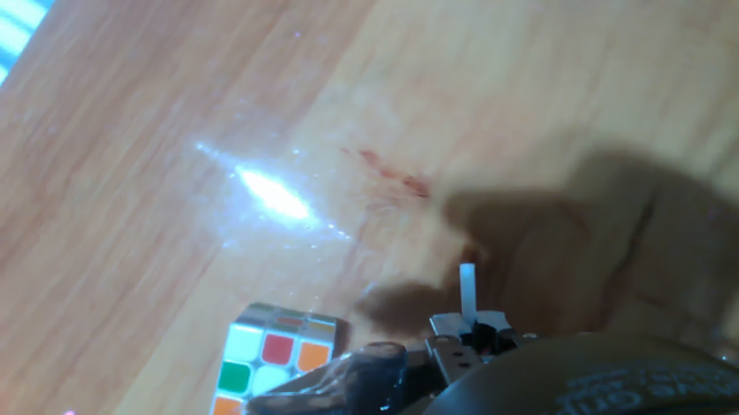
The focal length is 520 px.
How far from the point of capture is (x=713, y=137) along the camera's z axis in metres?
0.339

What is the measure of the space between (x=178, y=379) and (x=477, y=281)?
0.195 metres

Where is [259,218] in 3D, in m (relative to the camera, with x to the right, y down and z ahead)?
(-0.073, 0.005, 0.326)

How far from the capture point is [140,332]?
322 millimetres

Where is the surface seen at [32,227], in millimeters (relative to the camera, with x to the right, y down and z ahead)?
(-209, 10, 319)

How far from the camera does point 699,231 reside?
0.338m

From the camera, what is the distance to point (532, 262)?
0.333 metres

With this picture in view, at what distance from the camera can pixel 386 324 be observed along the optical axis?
329 millimetres

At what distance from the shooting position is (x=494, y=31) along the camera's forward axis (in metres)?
0.332

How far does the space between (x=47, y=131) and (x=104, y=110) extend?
36mm

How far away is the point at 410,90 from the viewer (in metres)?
0.330

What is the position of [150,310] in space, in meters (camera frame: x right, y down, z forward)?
(-0.139, 0.061, 0.322)

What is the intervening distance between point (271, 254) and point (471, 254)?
126 millimetres

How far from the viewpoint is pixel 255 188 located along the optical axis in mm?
325

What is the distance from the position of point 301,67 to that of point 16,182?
18.7 centimetres

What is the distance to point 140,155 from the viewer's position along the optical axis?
1.057ft

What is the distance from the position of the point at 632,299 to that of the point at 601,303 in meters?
0.020

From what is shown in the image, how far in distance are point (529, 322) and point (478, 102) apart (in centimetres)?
14.4
